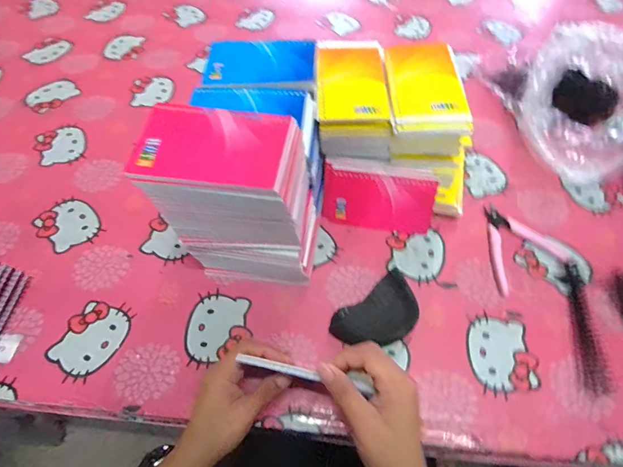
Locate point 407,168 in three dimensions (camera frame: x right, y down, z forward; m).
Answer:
(0.119, -0.080, 0.444)

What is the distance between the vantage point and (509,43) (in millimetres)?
678

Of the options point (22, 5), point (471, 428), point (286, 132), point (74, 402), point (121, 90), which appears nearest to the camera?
point (286, 132)

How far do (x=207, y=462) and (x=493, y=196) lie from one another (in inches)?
18.20

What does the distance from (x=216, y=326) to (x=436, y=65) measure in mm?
402

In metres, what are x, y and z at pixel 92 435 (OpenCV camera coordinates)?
(-0.680, 0.633, 1.197)

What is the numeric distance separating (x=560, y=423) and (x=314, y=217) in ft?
1.117

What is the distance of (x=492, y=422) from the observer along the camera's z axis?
1.184 feet

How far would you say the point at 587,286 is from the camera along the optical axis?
42.1 centimetres

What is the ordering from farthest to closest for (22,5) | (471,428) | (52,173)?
1. (22,5)
2. (52,173)
3. (471,428)

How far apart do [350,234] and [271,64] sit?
22.8cm

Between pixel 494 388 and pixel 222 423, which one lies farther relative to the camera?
pixel 494 388

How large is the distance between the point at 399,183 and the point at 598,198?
29.7 cm

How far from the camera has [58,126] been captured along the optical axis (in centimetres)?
61.9

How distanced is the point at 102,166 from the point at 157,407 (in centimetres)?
36.0

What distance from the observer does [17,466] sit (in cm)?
108.6

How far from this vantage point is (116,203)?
0.530m

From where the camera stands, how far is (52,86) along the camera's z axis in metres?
0.673

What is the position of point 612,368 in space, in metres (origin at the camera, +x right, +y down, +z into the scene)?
(0.322, 0.144, 0.371)

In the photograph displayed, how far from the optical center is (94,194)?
545mm

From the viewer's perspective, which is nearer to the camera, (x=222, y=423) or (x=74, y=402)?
(x=222, y=423)

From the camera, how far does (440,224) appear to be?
1.573 ft

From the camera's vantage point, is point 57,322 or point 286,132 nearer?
point 286,132
